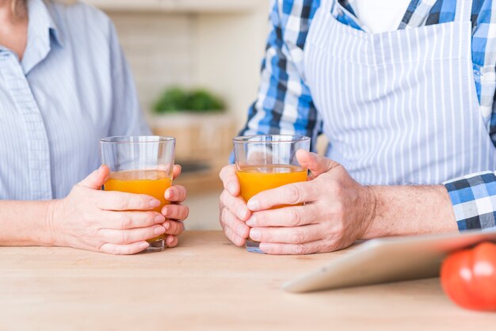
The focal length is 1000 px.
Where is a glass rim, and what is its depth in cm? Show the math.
Position in the image: (261, 141)
Opposite edges: (232, 139), (310, 138)
Span in the image = √((310 − 232)² + (139 − 138)²) = 78 px
Physical span ≈ 8.5 cm
Depth = focal length × physical span ÷ span in the image = 1000 × 8.5 ÷ 78 = 109.0 cm
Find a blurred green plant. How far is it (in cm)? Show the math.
Position in the image: (188, 101)
Opposite edges: (155, 102), (223, 101)
Span in the image = √((223 − 155)² + (102 − 101)²) = 68 px
Physical span ≈ 20.7 cm
Depth = focal length × physical span ÷ span in the image = 1000 × 20.7 ÷ 68 = 304.4 cm
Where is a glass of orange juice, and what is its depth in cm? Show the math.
Position in the image: (268, 165)
Opposite edges: (246, 249), (283, 135)
Span in the image = √((283 − 246)² + (249 − 135)²) = 120 px
Physical span ≈ 13.0 cm
Depth = focal length × physical span ÷ span in the image = 1000 × 13.0 ÷ 120 = 108.3 cm
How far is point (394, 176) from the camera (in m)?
1.315
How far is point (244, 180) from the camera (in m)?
1.101
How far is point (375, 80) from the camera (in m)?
1.293
